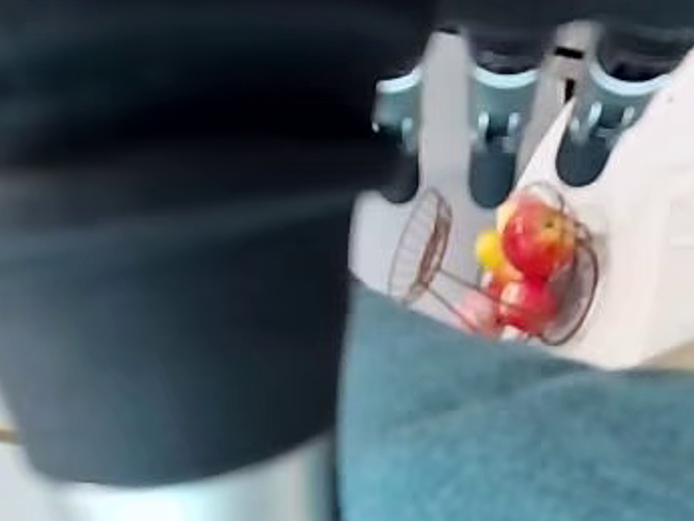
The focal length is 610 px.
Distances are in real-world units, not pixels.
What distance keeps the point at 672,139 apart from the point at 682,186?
0.067 meters

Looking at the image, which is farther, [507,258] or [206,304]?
[507,258]

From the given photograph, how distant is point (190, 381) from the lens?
0.062m

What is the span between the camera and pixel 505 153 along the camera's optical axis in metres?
0.175

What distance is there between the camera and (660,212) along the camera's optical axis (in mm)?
621

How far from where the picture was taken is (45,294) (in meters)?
0.060

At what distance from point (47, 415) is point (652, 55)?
114 millimetres

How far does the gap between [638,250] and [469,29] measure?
1.999 feet

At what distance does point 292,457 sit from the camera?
67mm

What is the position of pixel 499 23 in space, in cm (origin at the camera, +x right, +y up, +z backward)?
(2.3, 3.6, -9.6)

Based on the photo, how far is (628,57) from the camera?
11.7 cm

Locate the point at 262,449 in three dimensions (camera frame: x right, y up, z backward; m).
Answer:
(-0.009, -0.021, -0.065)

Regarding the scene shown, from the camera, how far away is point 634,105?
140 millimetres

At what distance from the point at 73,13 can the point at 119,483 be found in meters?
0.045

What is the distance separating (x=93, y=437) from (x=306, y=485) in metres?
0.023

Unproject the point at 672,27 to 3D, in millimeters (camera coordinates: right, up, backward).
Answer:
(54, 38, -101)

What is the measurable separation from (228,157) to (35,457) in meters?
0.043

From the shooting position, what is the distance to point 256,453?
6.5 centimetres

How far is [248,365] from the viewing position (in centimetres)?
6.3

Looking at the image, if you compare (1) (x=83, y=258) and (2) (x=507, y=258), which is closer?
(1) (x=83, y=258)

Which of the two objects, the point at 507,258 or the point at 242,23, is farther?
the point at 507,258
